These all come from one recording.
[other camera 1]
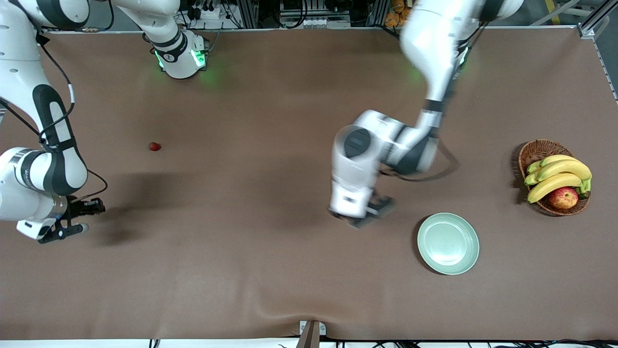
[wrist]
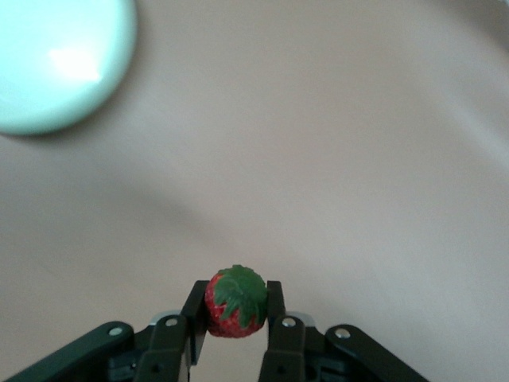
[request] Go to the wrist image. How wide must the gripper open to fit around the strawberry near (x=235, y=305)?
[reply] Approximately 27 mm
